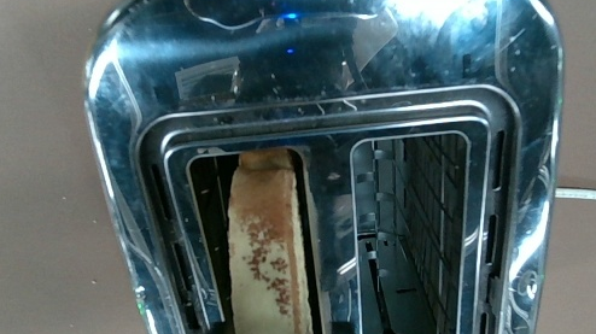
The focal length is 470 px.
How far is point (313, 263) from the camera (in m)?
0.170
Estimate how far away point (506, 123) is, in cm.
14.5
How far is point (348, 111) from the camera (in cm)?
14.1
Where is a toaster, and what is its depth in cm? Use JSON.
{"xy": [396, 59], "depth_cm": 13.5}
